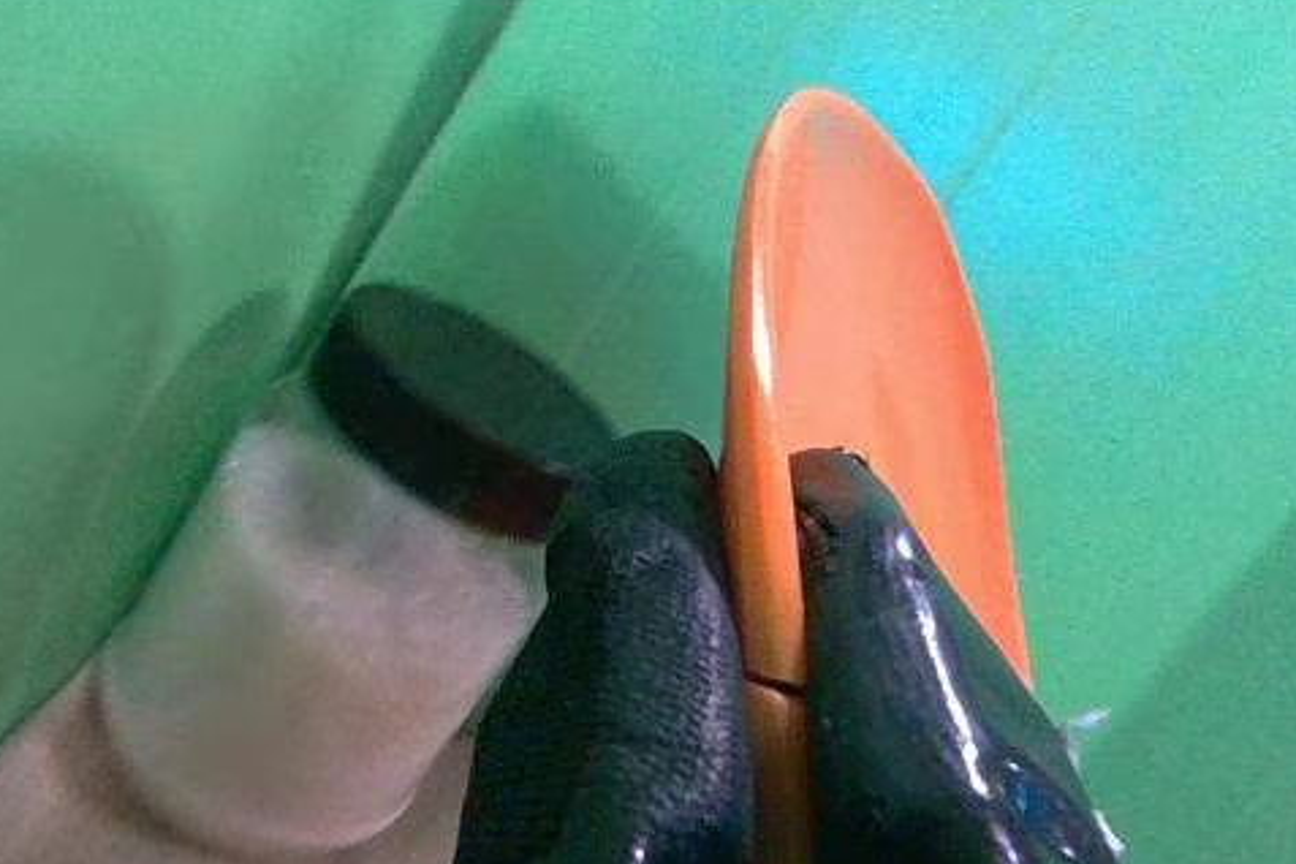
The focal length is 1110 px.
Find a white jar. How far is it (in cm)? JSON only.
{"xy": [346, 588], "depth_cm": 30.8}
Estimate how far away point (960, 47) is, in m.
0.369
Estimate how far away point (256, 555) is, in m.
0.308
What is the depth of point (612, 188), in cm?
37.9
